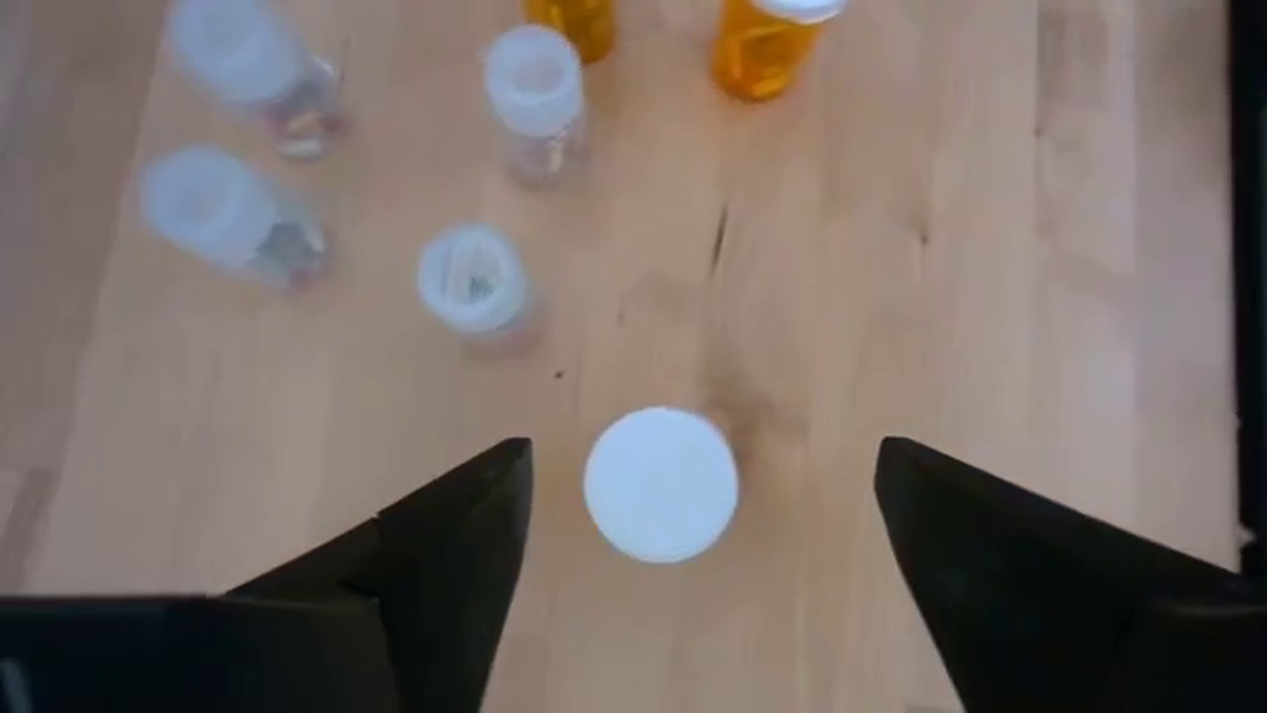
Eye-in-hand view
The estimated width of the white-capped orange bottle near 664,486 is 4.6cm.
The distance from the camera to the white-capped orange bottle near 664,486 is 18.7cm.
